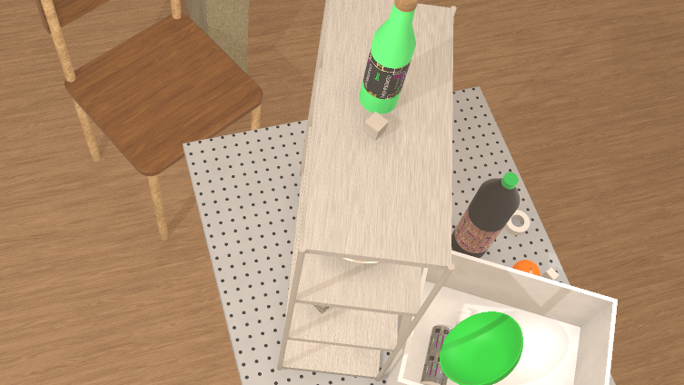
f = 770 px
Depth of the point at (621, 364) from the viewer? Round it. 8 feet
ok so the point at (162, 383) and the bottle at (486, 215), which one is further away from the camera in this shot The point at (162, 383)
What distance is the bowl at (481, 350) from the camera at? Round it. 5 feet
From the bowl at (481, 350), how far is the bottle at (486, 215)? Round it. 1 foot
which one closer to camera, the point at (486, 350) or the point at (619, 338)? The point at (486, 350)
